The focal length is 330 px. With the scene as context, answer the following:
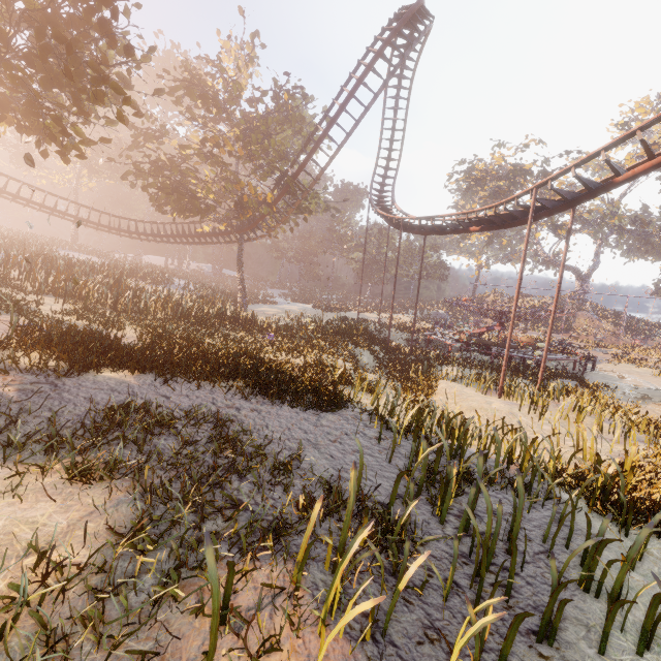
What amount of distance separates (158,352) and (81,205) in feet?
110

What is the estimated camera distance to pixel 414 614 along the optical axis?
10.6 feet

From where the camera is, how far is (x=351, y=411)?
891cm

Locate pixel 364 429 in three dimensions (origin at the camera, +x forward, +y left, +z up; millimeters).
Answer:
(7809, -793, -2330)

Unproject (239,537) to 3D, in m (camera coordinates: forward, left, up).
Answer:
(3.71, 1.03, -2.32)

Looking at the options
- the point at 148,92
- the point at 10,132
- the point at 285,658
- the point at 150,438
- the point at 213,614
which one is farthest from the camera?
the point at 148,92

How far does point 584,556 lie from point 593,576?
21.1 inches

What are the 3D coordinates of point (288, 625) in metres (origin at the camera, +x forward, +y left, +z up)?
(2.86, 0.36, -2.55)

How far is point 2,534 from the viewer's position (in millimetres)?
3104

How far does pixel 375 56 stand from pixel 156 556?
25.1 m

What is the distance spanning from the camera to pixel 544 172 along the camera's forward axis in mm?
40656

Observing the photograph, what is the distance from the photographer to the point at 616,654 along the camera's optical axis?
3227 millimetres

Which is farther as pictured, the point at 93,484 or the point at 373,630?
the point at 93,484

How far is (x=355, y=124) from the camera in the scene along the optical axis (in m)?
21.6

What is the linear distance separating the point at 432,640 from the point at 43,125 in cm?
1535

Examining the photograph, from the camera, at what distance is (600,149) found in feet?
38.2

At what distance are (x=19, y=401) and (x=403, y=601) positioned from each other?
6472 mm

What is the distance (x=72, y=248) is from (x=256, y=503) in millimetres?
54746

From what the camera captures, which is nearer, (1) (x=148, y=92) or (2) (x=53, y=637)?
(2) (x=53, y=637)

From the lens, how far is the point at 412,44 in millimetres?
20047

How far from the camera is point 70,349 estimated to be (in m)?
7.99

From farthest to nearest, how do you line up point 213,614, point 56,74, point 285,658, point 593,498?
1. point 56,74
2. point 593,498
3. point 285,658
4. point 213,614

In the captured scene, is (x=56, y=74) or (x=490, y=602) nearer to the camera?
(x=490, y=602)
